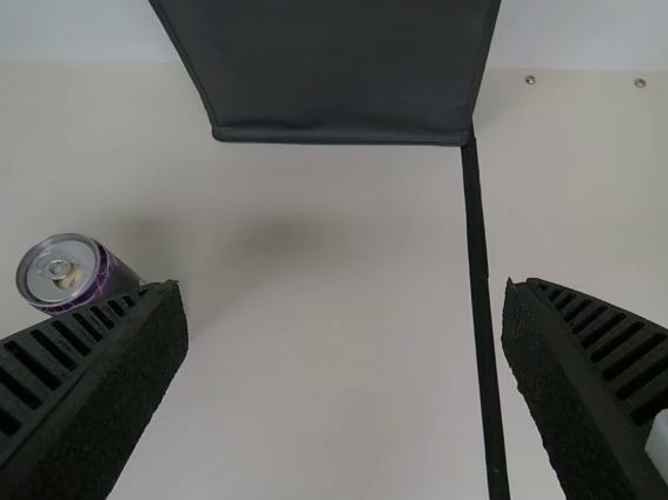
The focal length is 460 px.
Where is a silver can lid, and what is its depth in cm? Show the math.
Pixel: (59, 268)
Endpoints: (18, 268), (98, 268)
Size in the image = 98 − 18 = 80 px
Real size ≈ 5.4 cm
Distance from the camera = focal length × real size / size in the image = 460 × 5.4 / 80 = 31.1 cm
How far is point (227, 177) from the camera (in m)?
0.52
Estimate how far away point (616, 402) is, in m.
0.07
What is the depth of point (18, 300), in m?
0.46
